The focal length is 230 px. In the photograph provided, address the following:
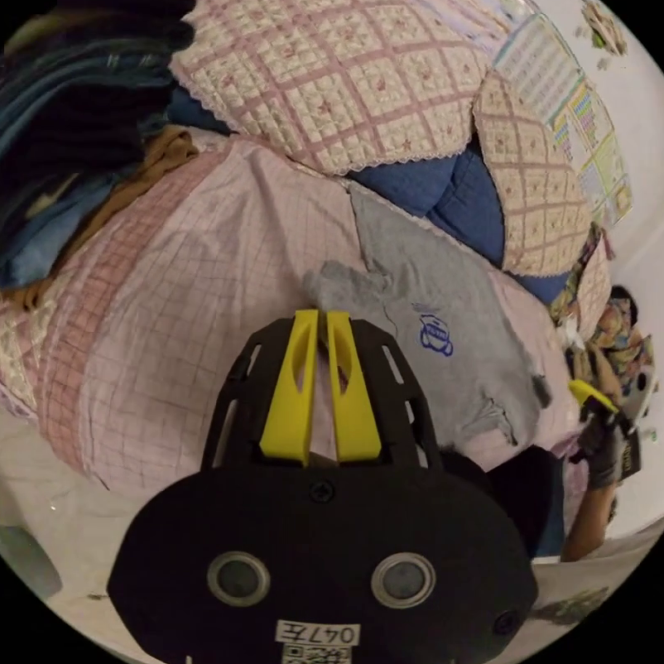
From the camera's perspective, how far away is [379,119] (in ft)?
1.713

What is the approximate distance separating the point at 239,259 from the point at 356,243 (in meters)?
0.284

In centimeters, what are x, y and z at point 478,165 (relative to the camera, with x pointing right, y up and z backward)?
(61.5, 66.8, -69.0)

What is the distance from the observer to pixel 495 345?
60.5cm

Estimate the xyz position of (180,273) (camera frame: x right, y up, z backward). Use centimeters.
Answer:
(-22.6, 8.4, -29.5)

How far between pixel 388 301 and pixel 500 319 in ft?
1.816

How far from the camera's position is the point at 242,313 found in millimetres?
314

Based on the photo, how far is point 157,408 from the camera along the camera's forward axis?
22.3cm

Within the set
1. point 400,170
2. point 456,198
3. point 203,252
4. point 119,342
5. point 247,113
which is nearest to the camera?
point 119,342

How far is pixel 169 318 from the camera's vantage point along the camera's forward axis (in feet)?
0.872

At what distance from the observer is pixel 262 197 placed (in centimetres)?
43.9

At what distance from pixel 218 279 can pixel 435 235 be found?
0.776 meters

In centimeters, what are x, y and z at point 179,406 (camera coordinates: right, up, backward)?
(-18.1, -9.3, -23.6)

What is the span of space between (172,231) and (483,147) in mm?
1110

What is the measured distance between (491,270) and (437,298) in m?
0.646

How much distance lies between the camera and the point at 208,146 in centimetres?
48.1

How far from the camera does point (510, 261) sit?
3.115ft

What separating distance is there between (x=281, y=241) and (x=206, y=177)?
0.828 feet

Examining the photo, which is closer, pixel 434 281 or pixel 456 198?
pixel 434 281

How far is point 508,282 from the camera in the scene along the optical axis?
999 millimetres

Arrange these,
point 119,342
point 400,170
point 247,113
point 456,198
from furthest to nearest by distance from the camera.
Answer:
1. point 456,198
2. point 400,170
3. point 247,113
4. point 119,342

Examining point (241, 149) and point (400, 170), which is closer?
point (241, 149)

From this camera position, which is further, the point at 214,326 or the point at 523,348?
the point at 523,348
